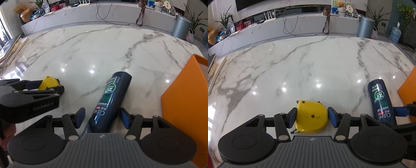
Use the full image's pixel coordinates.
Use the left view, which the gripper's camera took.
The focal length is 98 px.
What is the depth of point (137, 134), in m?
0.065
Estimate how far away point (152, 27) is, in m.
1.159
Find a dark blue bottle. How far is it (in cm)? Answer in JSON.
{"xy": [110, 102], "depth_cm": 13.6}
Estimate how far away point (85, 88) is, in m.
0.192
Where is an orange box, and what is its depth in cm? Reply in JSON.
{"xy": [182, 103], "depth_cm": 9.6}
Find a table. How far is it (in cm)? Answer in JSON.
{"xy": [104, 49], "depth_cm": 25.4}
